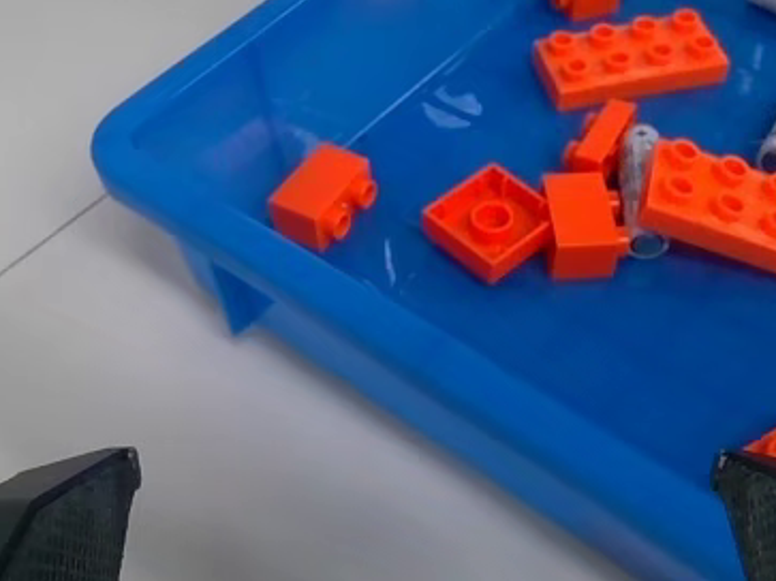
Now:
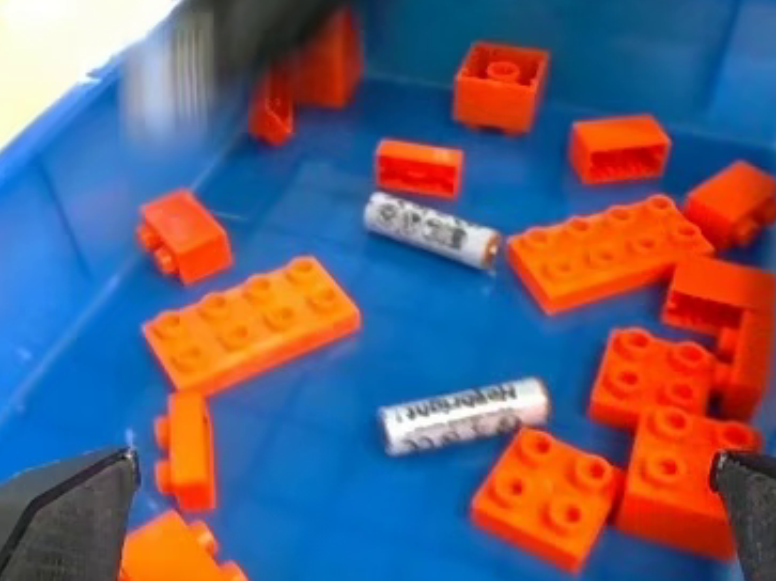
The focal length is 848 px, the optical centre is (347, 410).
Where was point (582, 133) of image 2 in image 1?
out of view
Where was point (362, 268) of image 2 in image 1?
[736, 32]
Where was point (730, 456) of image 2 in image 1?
on the gripper
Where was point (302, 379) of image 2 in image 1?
[666, 110]
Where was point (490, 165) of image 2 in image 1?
out of view
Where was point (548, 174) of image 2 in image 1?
out of view
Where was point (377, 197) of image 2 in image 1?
out of view
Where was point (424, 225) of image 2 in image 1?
out of view
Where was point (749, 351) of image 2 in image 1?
out of view
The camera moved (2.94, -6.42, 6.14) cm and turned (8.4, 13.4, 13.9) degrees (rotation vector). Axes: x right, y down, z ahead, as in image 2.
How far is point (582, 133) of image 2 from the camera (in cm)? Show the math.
In image 1: out of view, so can't triangulate
Estimated depth ≈ 29.9 cm
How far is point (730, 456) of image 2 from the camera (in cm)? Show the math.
In image 1: it moves with the camera, so can't triangulate
Estimated depth ≈ 10.6 cm
